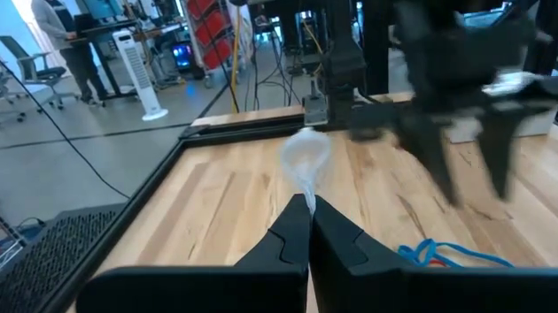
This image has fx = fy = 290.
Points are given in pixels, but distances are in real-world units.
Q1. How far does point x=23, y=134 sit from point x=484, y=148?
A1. roughly 198.8 in

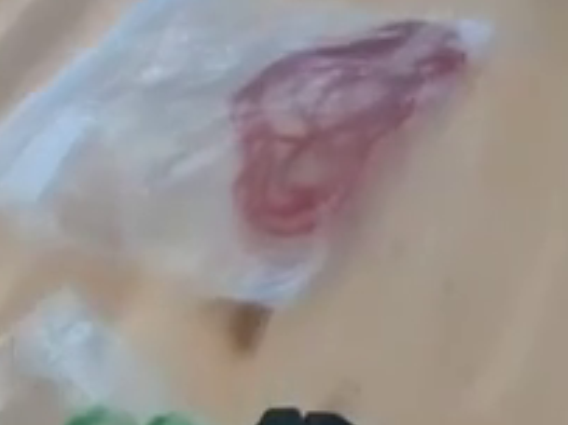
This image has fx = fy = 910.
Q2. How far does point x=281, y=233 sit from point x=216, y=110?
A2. roughly 2.8 in

